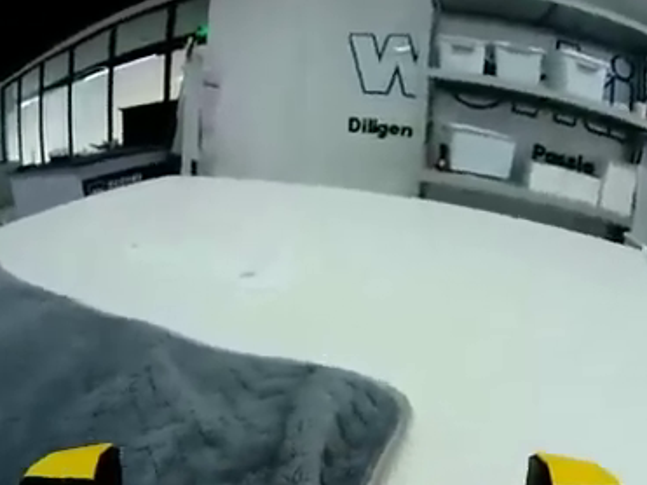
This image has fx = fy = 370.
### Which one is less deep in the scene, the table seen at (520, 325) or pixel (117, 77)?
table seen at (520, 325)

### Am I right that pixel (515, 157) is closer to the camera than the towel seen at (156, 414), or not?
Nope.

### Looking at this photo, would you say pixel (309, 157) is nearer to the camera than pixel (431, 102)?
Nope.

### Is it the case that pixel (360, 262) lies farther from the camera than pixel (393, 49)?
Nope.

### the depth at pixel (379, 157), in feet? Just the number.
8.4

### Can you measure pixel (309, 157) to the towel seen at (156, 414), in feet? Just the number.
8.6

